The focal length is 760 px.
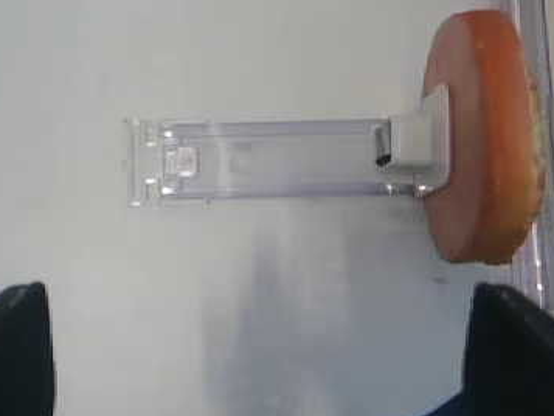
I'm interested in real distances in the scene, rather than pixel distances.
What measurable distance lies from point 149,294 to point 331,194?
0.290 feet

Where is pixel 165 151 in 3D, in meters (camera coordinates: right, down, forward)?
(-0.049, -0.025, 0.330)

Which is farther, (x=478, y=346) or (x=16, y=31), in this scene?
(x=16, y=31)

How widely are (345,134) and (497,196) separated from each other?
0.102 metres

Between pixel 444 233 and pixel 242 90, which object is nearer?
pixel 444 233

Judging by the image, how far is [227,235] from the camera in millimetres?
328

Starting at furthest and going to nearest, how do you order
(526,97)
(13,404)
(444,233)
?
(444,233)
(526,97)
(13,404)

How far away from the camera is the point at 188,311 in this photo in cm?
32.5

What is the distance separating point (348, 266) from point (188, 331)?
7.3 cm

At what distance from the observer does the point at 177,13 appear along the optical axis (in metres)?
0.334

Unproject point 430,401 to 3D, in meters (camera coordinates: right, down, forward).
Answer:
(0.063, 0.079, 0.327)

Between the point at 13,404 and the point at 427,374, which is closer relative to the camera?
the point at 13,404

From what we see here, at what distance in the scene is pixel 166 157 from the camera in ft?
1.080

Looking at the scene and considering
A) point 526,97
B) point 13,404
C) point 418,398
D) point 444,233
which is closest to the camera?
point 13,404

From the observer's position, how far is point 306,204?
1.083 ft

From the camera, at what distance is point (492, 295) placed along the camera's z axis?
11.2 centimetres

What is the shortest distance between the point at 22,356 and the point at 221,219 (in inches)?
8.79

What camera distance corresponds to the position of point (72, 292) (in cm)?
32.5

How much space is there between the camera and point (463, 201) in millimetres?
264

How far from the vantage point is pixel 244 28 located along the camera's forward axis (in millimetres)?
335

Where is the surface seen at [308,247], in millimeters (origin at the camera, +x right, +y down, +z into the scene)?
(13, 17, 329)

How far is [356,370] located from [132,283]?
100mm

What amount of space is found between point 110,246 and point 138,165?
0.036 metres
